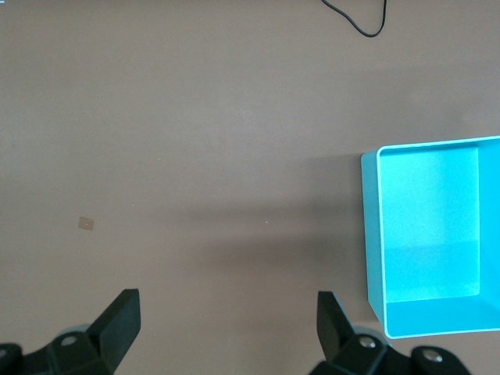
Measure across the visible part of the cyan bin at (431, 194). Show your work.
Physical span ~ 33.4 cm
Edges: (430, 143), (440, 334)
Span in pixels = sqrt((440 - 430)**2 + (334 - 143)**2) = 191 px
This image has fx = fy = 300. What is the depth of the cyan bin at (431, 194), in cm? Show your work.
Depth = focal length * physical span / span in pixels = 300 * 33.4 / 191 = 52.5 cm
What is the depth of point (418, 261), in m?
0.585
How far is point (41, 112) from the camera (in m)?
0.565
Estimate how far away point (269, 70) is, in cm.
55.5
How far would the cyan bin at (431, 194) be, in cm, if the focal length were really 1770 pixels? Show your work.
Depth = focal length * physical span / span in pixels = 1770 * 33.4 / 191 = 309.5 cm
